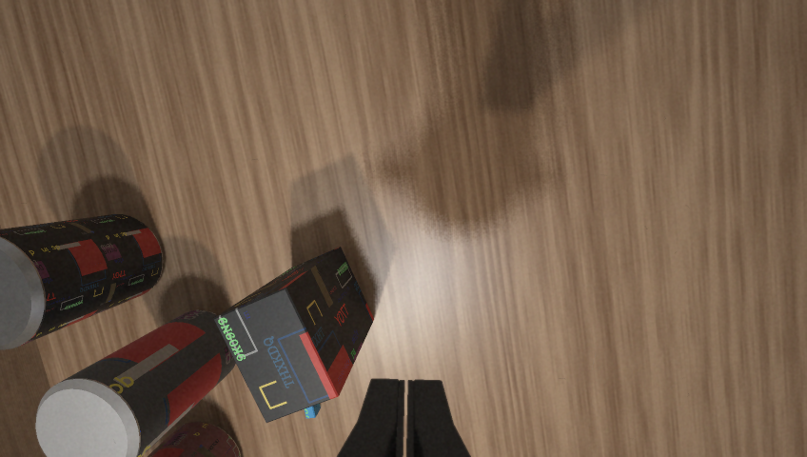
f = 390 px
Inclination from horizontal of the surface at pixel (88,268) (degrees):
90
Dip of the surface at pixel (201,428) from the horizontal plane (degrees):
90
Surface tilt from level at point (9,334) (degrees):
0
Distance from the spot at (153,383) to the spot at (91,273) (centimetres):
8.9
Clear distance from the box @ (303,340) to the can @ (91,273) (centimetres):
11.2
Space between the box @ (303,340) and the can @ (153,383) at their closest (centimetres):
7.1
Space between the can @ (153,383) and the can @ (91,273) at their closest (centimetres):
3.3
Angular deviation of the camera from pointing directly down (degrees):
10
